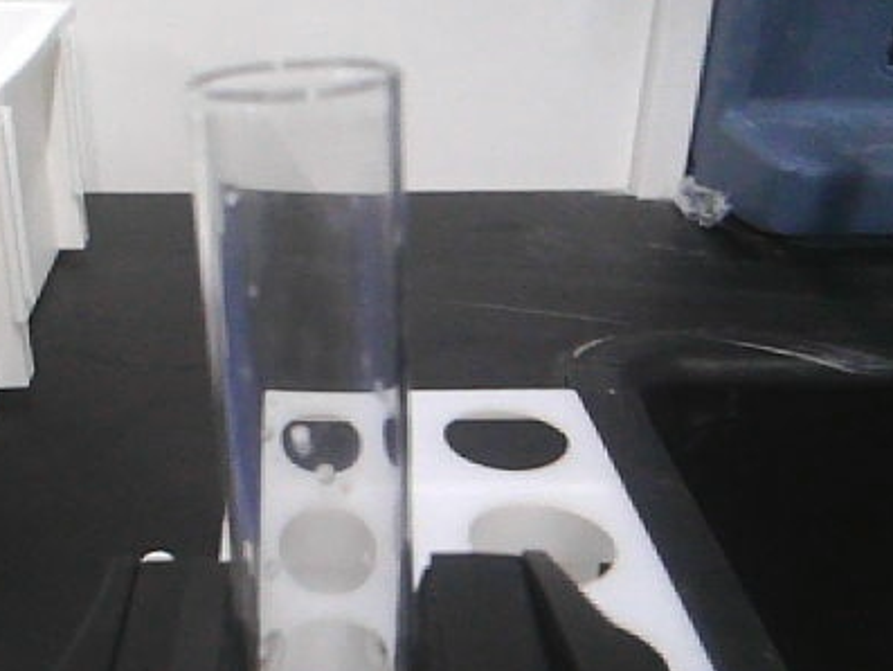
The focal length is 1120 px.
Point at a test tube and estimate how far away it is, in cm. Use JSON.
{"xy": [295, 138], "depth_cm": 9.3}
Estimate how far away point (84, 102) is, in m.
0.59
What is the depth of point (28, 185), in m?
0.45
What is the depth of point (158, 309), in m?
0.48
